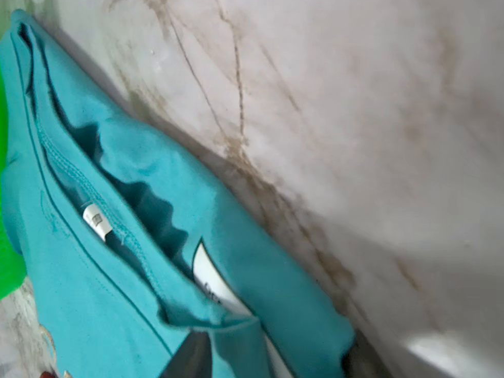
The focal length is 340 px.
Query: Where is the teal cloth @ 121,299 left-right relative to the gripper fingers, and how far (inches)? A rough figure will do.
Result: Looks like 3 inches left.
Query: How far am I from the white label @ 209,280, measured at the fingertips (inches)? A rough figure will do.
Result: The white label @ 209,280 is 1 inch away.
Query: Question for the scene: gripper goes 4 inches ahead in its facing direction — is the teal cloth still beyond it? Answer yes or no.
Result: no
